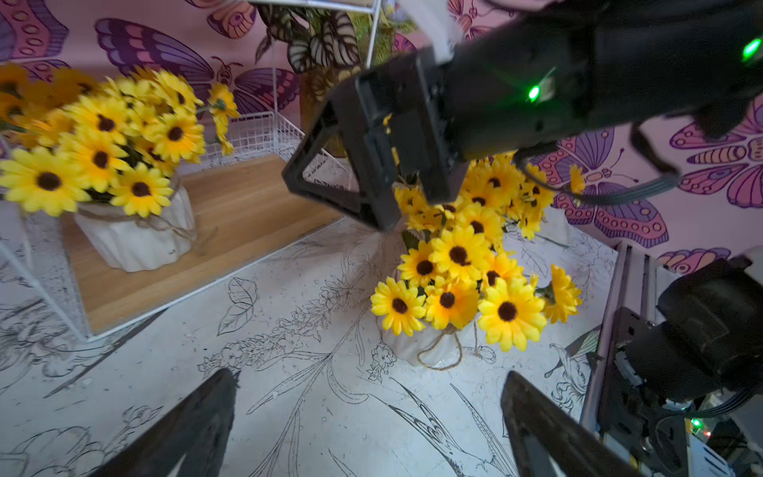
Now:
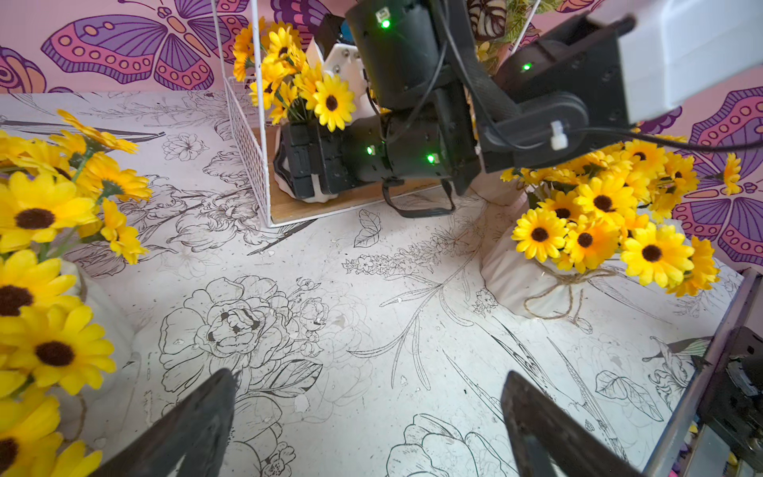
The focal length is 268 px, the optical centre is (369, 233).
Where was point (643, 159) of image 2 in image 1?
[496, 185]
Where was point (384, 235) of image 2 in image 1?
[261, 306]
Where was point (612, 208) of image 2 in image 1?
[467, 260]
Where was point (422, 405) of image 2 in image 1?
out of view
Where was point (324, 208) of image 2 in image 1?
[176, 290]
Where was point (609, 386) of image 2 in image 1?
hidden
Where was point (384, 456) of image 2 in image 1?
out of view
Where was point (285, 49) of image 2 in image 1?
moved
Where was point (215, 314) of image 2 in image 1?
out of view
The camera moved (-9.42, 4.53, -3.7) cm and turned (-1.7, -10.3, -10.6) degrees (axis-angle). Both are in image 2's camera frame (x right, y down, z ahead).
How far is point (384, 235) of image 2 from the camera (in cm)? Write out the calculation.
Match in image 1: (261, 306)
Lens distortion: small
Without the rotation = (261, 306) rotated by (1.7, 10.3, 10.6) degrees = (304, 278)
Parallax in x = 304 - 384 = -80 px
Pixels from centre = 304 - 369 = -65 px
Depth = (focal length * move right - pixels from centre * move ahead) / parallax = (268 * (-9.42) - (-65) * (-3.7)) / (-80) = (-2524.56 - 240.5) / (-80) = -2765.06 / (-80) = 34.6 cm
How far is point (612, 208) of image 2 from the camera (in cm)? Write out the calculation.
Match in image 1: (467, 260)
Lens distortion: small
Without the rotation = (467, 260) rotated by (1.7, 10.3, 10.6) degrees = (519, 278)
Parallax in x = 519 - 612 = -93 px
Pixels from centre = 519 - 369 = 150 px
Depth = (focal length * move right - pixels from centre * move ahead) / parallax = (268 * (-9.42) - 150 * (-3.7)) / (-93) = (-2524.56 - (-555)) / (-93) = -1969.56 / (-93) = 21.2 cm
